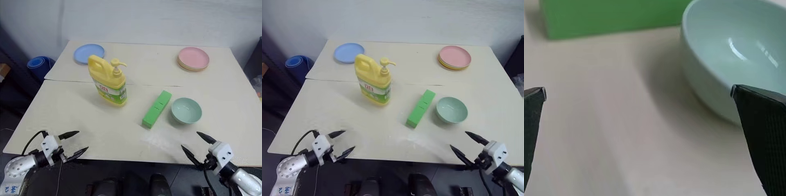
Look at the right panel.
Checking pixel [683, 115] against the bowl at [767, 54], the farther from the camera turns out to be the bowl at [767, 54].
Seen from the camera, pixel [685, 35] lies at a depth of 7.3 inches.
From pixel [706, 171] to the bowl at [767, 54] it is 5.4 inches.
